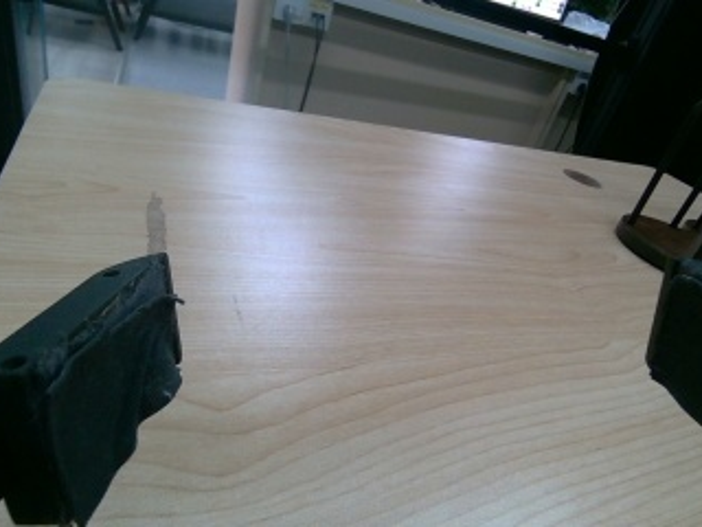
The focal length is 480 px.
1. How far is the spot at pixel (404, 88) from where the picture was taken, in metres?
approximately 1.647 metres
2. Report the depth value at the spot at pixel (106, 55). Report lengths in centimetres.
approximately 265.1 centimetres
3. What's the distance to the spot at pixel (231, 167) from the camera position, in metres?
approximately 0.333 metres
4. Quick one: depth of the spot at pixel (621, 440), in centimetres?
approximately 20.5 centimetres
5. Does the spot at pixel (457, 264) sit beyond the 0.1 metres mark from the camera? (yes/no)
yes
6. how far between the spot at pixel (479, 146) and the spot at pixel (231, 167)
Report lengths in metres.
approximately 0.334 metres
